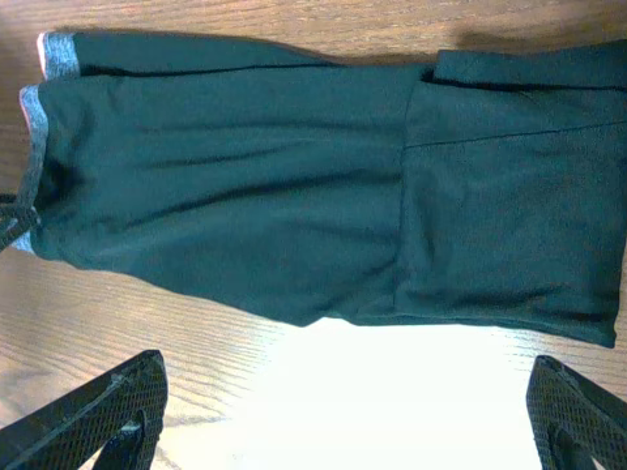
My fingers vs the black fabric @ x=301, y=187: how far apart, left to right, in inches?
left 1.4 inches
Estimate how much forward motion is left before the fingertips come level with the black fabric. Give it in inches.
8.7 inches
